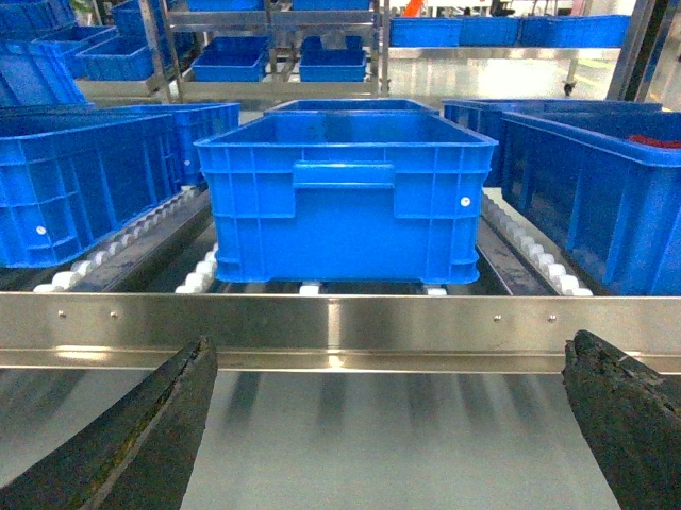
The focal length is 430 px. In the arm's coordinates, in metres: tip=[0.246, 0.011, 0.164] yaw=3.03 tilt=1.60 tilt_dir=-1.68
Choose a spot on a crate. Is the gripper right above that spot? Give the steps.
Crate: pixel (346, 191)
Where the gripper would land: below the picture
Error right in the picture ≈ -0.018 m
Error up in the picture ≈ 0.364 m
Picture right, in the arm's axes = (cos(yaw), sin(yaw)) = (cos(3.03), sin(3.03)) = (-0.994, 0.111)
Picture up, in the arm's axes = (-sin(yaw), cos(yaw)) = (-0.111, -0.994)
Move = error right × picture right + error up × picture up = -0.018 × (-0.994, 0.111) + 0.364 × (-0.111, -0.994) = (-0.023, -0.364) m
Target = tip + move = (0.246, 0.011) + (-0.023, -0.364) = (0.223, -0.353) m
Distance to move = √((-0.023)² + (-0.364)²) = 0.365 m
Lined up (within 0.02 m)? 0.365 ≥ 0.02, so no
